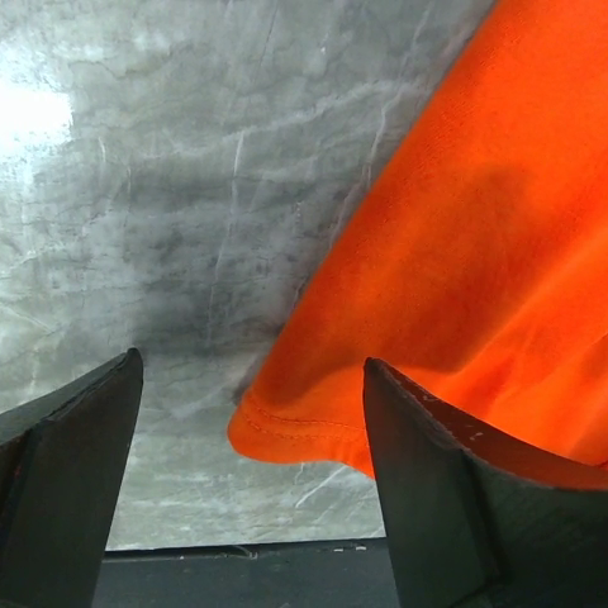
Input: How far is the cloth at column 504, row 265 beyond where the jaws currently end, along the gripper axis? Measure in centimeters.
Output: 1.3 cm
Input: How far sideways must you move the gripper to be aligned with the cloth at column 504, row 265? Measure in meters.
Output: Right by 0.069 m
